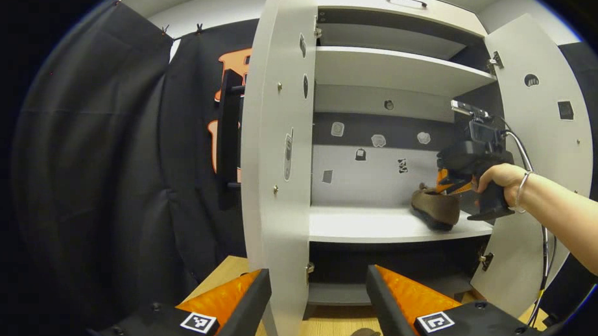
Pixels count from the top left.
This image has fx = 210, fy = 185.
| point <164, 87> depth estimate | 90.0 cm |
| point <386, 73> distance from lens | 53.9 cm |
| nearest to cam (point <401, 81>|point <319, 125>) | point <401, 81> |
